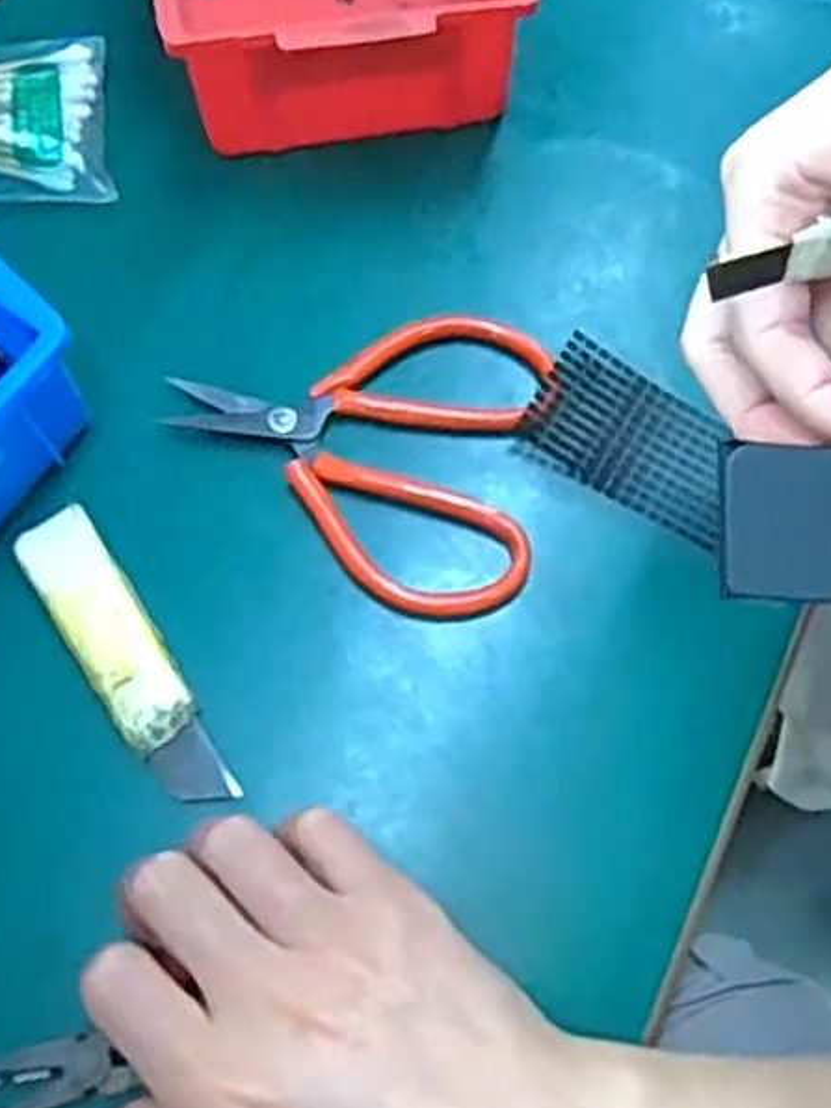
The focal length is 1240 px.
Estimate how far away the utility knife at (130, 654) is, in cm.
38.2
